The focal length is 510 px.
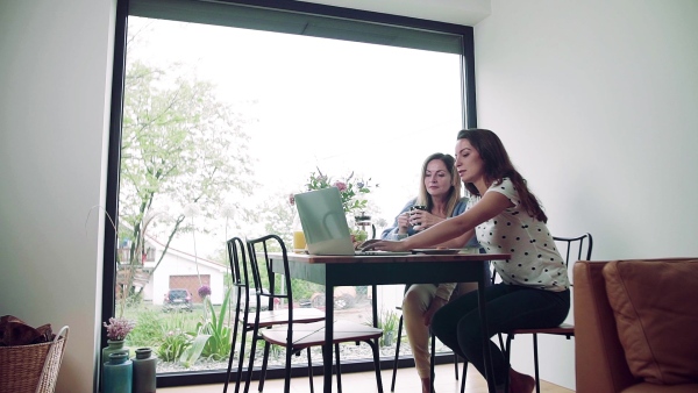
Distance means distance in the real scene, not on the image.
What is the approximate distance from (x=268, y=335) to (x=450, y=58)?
8.85 feet

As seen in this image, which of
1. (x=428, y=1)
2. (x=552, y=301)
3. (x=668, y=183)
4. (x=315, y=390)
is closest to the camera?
(x=552, y=301)

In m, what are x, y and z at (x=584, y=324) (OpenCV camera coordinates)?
(0.67, 0.36, 1.44)

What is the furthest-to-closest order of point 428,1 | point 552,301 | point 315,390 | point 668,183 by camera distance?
point 428,1 > point 315,390 > point 668,183 > point 552,301

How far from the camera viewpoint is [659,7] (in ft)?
7.73

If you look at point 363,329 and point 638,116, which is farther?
point 638,116

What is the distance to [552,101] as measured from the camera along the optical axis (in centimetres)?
300

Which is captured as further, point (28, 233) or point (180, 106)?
point (180, 106)

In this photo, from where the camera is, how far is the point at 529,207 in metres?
1.99

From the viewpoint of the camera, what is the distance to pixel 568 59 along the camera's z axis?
289cm

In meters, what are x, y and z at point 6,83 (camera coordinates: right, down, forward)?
(-1.80, -0.59, 2.67)

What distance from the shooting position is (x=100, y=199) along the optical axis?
109 inches

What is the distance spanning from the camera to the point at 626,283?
1.40 m

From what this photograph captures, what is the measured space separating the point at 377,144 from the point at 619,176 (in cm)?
160

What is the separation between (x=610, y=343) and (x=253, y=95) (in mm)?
2602

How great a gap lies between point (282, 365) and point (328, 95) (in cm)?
181

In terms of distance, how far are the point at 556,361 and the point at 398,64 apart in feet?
7.41

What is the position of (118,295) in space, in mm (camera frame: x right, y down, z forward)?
(-1334, 575, 2943)

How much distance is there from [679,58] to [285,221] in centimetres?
228

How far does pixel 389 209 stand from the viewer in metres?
3.59

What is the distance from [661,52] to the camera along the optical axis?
2334 millimetres

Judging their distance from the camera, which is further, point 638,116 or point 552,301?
point 638,116

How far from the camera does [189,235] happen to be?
3119mm
